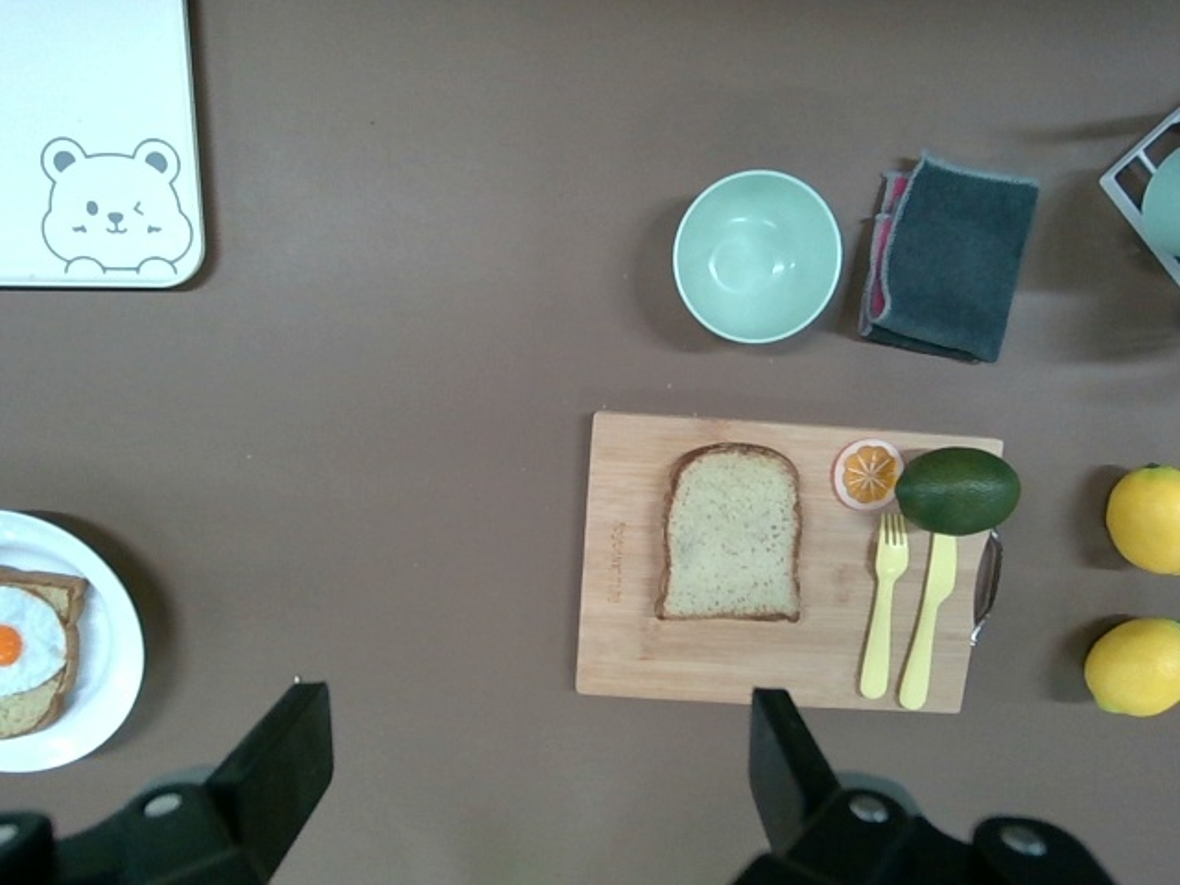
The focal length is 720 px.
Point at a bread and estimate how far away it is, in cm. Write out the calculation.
Position in the image: (731, 511)
Endpoints: (729, 615), (731, 442)
Span in the image = sqrt((731 - 729)**2 + (615 - 442)**2) = 173 px
Real span ~ 14.5 cm
Distance = focal length * real span / span in the image = 720 * 14.5 / 173 = 60.3 cm
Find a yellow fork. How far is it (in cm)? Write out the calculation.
Position in the image: (891, 535)
Endpoints: (874, 698), (897, 515)
Span in the image = sqrt((897 - 874)**2 + (698 - 515)**2) = 184 px
Real span ~ 15.8 cm
Distance = focal length * real span / span in the image = 720 * 15.8 / 184 = 61.8 cm
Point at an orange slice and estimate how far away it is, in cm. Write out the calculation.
Position in the image: (867, 471)
Endpoints: (868, 439), (868, 509)
Span in the image = 509 - 439 = 70 px
Real span ~ 5.6 cm
Distance = focal length * real span / span in the image = 720 * 5.6 / 70 = 57.6 cm
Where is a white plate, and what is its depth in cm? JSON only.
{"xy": [34, 544], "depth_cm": 57.2}
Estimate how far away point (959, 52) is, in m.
0.54
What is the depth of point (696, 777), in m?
0.62
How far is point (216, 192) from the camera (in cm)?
55.3
